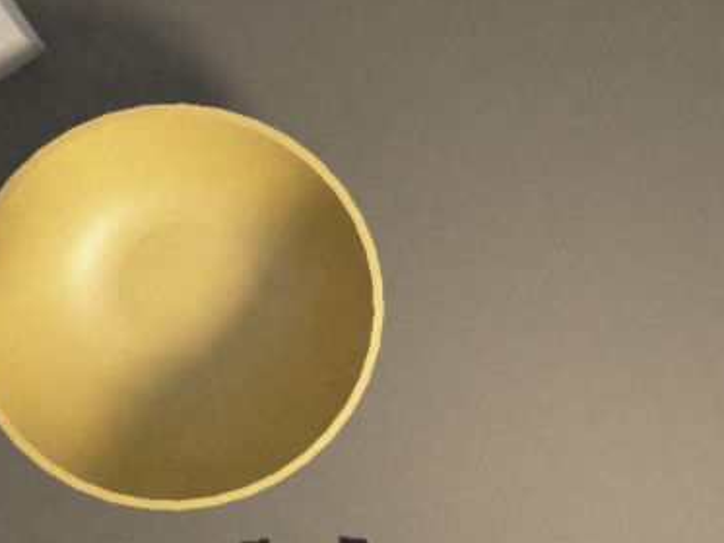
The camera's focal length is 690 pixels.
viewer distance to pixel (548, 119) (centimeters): 28
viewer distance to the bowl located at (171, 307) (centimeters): 26
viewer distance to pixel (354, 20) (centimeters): 26
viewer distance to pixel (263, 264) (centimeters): 26
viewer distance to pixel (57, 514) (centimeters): 27
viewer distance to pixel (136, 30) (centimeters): 24
